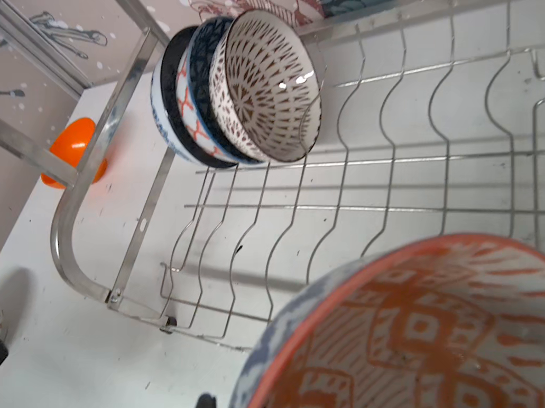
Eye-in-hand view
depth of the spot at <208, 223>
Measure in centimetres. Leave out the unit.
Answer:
38.6
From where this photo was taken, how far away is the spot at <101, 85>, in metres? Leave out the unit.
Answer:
0.672
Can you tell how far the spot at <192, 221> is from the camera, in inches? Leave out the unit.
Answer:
15.7
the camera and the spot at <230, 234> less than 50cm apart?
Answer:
yes
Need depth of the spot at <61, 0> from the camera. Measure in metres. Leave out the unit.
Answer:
0.569
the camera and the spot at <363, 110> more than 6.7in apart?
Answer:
yes
